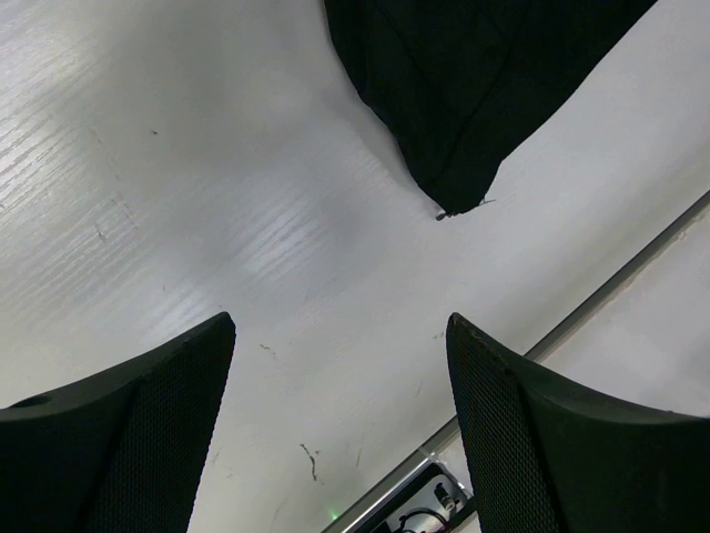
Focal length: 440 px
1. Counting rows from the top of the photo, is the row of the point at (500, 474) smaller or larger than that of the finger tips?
Larger.
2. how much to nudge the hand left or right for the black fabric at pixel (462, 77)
Right: 5.9 centimeters.
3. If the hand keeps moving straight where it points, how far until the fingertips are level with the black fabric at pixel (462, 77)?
13.4 centimeters.
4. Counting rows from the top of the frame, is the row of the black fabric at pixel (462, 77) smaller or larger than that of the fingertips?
Smaller.
